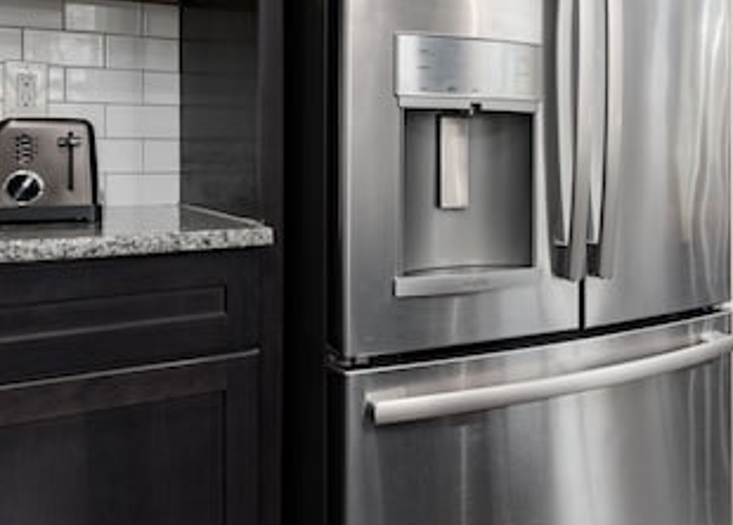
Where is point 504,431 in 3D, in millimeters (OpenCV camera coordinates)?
(244, 292, 1474)

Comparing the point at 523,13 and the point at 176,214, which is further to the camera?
the point at 176,214

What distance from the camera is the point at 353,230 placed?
138cm

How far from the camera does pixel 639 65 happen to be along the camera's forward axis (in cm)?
153

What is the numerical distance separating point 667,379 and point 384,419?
2.05ft

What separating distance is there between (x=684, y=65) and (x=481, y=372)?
2.44 ft

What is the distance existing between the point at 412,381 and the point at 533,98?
531 mm

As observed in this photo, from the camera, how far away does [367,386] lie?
1.40m

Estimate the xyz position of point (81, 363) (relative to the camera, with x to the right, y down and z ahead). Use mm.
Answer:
(-420, 145, 1382)

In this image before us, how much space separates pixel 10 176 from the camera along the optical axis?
1736mm

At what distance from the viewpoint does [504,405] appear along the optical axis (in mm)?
1449

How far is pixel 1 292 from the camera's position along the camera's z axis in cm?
132

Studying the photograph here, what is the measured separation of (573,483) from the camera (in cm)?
154

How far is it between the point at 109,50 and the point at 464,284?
1042mm

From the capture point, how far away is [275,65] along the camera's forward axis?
1477 millimetres

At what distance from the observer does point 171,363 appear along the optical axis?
4.72 ft

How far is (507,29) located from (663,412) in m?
0.82

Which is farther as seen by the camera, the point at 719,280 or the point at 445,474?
the point at 719,280

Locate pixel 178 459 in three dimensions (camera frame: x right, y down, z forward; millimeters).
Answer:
(-290, 310, 1454)

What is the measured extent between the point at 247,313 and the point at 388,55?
0.50 metres
